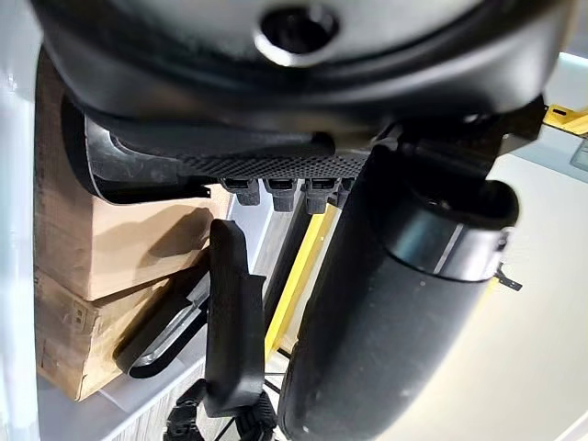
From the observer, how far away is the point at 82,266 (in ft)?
1.095

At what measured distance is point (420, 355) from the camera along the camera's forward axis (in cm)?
7.4

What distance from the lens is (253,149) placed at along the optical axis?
0.203 feet

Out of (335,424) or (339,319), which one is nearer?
(339,319)

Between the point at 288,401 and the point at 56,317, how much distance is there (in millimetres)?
420

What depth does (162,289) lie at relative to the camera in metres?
0.447

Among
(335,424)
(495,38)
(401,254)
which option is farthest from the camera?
(335,424)

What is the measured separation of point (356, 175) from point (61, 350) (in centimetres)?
48.8

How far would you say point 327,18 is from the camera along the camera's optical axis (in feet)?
0.137

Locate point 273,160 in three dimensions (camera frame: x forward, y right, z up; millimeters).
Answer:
(87, -11, 22)

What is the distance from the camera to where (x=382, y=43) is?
0.041m

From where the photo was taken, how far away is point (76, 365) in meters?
0.383

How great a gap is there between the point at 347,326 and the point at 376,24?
2.58 inches

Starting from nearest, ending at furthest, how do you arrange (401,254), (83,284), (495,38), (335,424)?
(495,38) → (401,254) → (335,424) → (83,284)

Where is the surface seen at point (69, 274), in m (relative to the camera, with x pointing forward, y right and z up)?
(0.343, -0.294, -0.053)

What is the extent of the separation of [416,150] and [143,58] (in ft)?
0.167

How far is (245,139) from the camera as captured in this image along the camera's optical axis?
0.192 feet

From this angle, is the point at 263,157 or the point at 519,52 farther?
the point at 263,157

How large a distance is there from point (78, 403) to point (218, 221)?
0.334 meters

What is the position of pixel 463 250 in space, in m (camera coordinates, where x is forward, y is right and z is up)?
(0.057, 0.032, -0.004)

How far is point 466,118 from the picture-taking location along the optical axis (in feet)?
0.172

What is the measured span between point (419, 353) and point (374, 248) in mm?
33

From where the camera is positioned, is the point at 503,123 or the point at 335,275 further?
the point at 335,275
